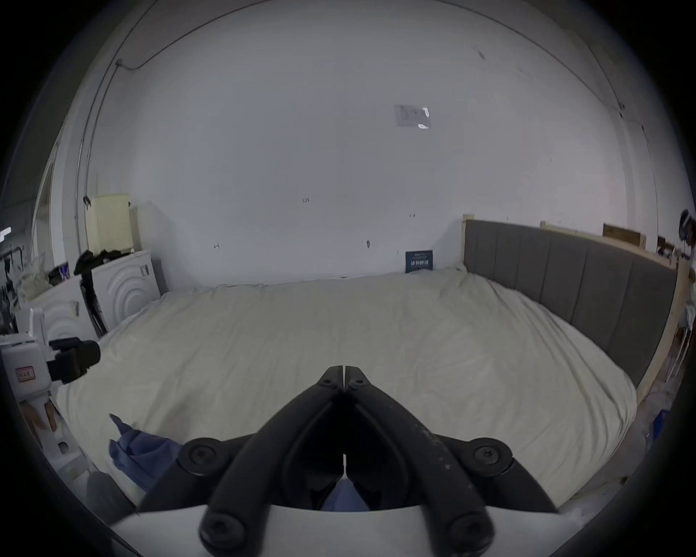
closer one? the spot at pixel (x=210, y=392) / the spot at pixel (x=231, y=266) the spot at pixel (x=210, y=392)
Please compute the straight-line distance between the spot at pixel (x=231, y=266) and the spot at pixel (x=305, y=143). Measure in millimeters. ~894mm
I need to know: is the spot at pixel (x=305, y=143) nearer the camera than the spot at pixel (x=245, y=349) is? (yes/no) no
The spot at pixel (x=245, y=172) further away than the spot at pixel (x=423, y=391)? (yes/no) yes
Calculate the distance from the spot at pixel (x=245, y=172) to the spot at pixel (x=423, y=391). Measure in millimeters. ~1346mm
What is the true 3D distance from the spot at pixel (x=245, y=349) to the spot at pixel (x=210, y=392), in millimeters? ~183mm
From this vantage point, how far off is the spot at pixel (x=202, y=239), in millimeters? ~1150mm
